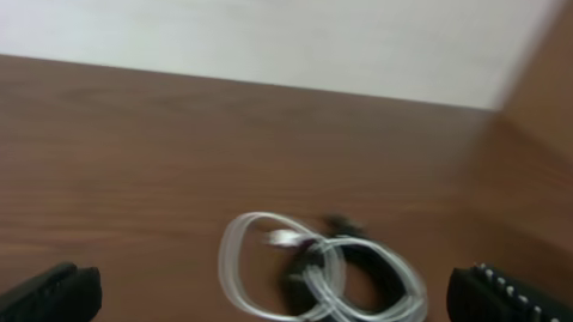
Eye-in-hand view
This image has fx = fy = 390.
### How far does the camera sit from the point at <351, 29> in inches?
Close to 27.7 inches.

### Compute the depth of the point at <266, 216> in camera coordinates. Report lengths in inches.
Depth: 15.4 inches.

### quick check: the point at <306, 122> or the point at <22, 172> closer to cam?
The point at <22, 172>, it seems.

